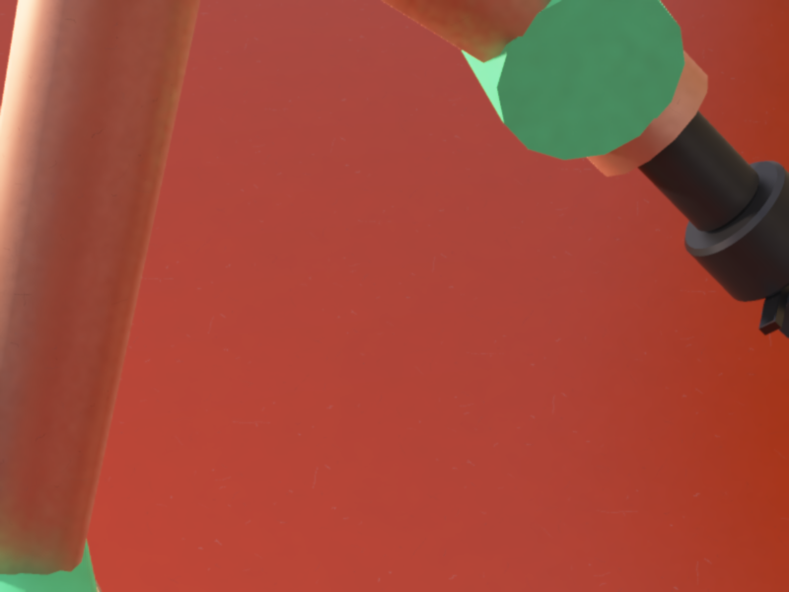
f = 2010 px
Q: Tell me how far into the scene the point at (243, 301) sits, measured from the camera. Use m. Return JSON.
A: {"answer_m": 2.62}
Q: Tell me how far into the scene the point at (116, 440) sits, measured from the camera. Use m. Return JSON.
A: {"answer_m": 2.40}
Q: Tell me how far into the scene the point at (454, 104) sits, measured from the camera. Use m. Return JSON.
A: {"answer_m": 3.03}
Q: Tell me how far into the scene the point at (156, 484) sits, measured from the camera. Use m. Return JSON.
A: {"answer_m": 2.34}
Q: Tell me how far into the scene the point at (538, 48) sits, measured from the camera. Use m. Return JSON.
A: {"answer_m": 0.90}
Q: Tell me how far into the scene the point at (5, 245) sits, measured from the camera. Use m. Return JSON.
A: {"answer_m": 0.83}
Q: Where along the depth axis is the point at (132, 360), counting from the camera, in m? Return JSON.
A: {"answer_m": 2.52}
